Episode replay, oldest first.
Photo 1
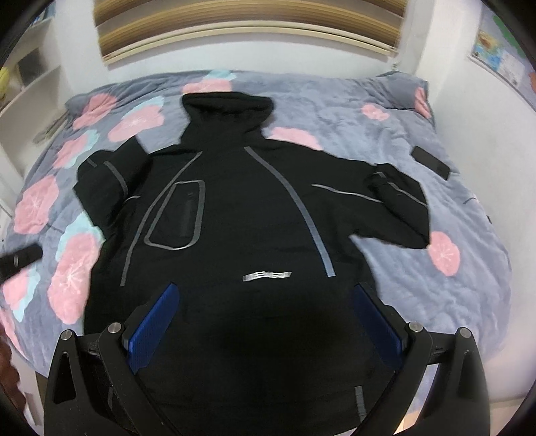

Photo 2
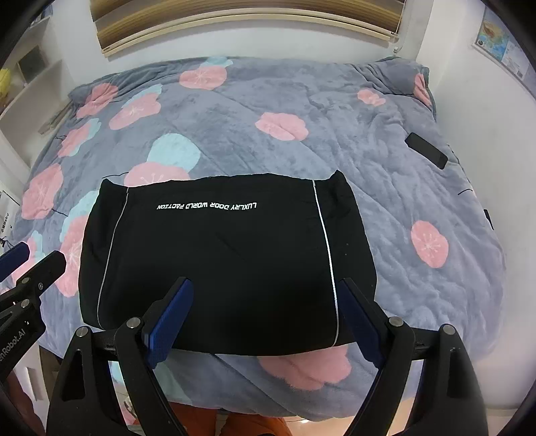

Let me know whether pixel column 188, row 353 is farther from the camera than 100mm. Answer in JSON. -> {"result": true}
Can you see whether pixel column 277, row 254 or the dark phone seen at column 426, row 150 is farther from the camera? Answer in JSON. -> {"result": "dark phone seen at column 426, row 150"}
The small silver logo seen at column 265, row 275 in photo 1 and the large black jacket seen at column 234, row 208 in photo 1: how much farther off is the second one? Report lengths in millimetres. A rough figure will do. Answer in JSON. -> {"result_mm": 68}
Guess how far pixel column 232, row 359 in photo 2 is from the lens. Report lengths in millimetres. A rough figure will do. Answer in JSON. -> {"result_mm": 273}
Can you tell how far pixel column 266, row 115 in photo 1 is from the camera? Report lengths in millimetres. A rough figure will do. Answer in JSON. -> {"result_mm": 522}
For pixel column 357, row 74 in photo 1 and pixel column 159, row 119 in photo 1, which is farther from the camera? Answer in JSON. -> {"result": "pixel column 357, row 74 in photo 1"}
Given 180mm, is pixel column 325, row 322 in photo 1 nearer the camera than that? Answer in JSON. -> {"result": false}
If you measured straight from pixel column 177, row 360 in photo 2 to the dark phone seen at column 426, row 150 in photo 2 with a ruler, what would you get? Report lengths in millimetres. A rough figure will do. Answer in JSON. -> {"result_mm": 845}
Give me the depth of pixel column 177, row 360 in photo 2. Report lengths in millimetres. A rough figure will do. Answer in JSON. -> {"result_mm": 263}
